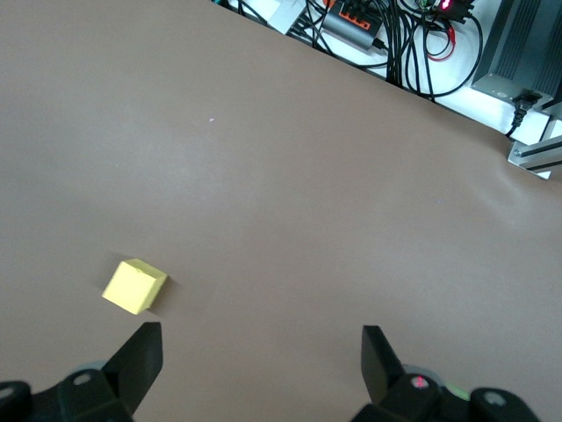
measured depth of the surface at (529, 98):
59cm
3D distance between the surface at (536, 57) and the surface at (32, 161):
87cm
Euclidean the surface at (329, 337)–the surface at (421, 281):
19cm
the surface at (32, 161) camera distance:
58cm
the surface at (329, 337) camera range:
59cm
the surface at (500, 301) observed depth:
60cm
depth reading for the surface at (536, 57):
57cm
